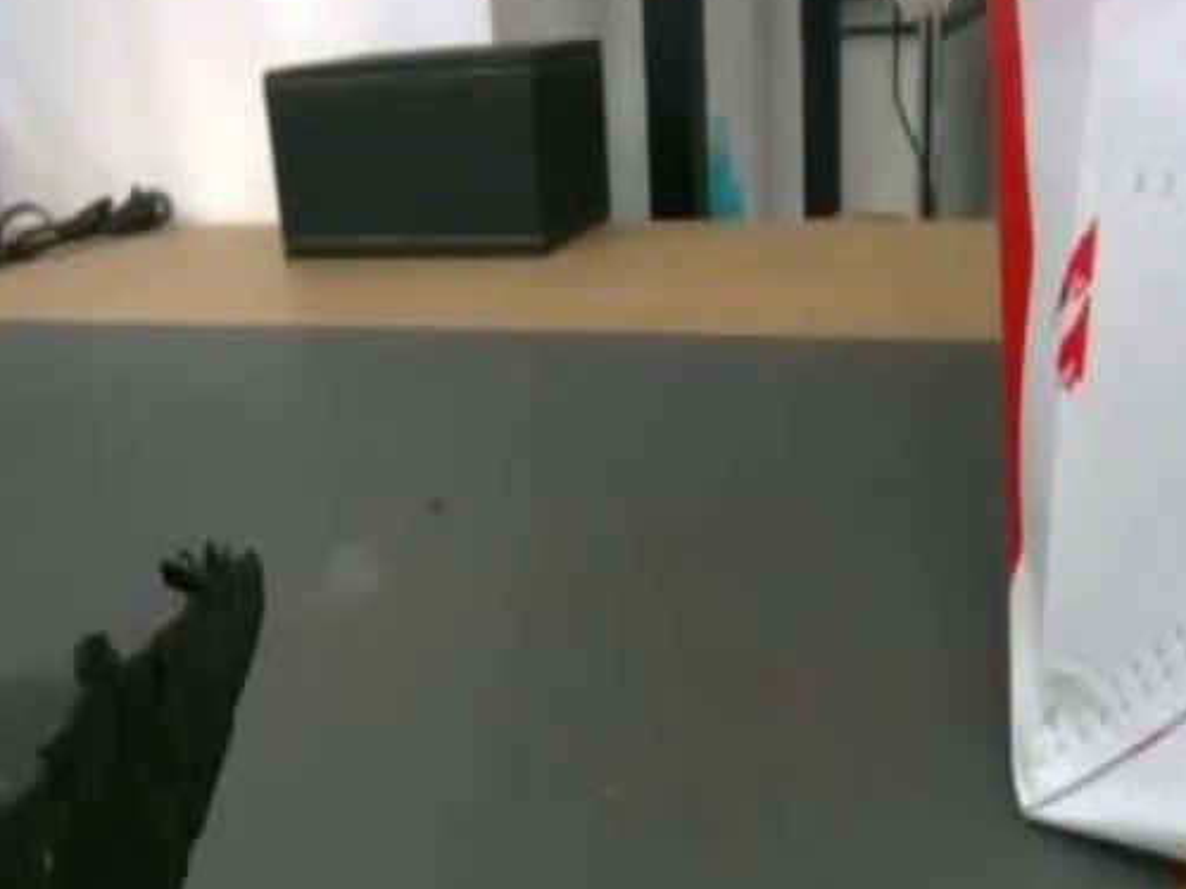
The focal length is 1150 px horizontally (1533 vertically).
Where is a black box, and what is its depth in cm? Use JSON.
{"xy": [419, 148], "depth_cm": 75.5}
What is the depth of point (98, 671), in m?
0.098
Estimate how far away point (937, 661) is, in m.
0.314
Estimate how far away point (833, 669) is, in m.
0.317
